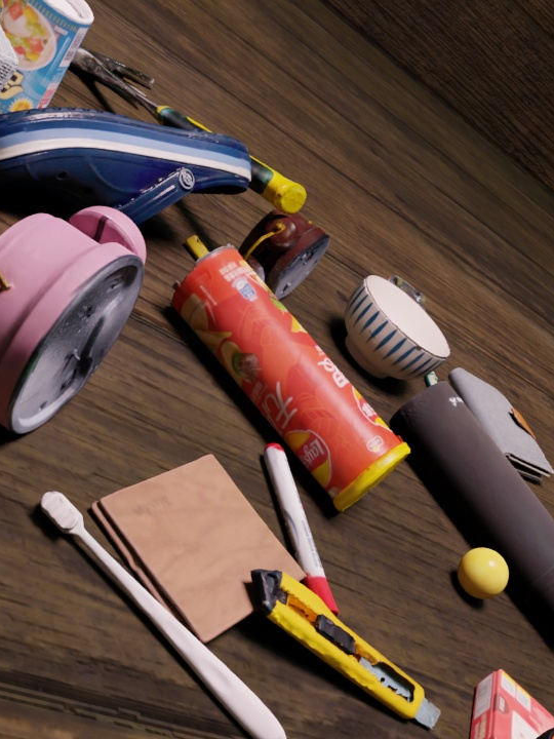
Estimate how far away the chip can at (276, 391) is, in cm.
72.6
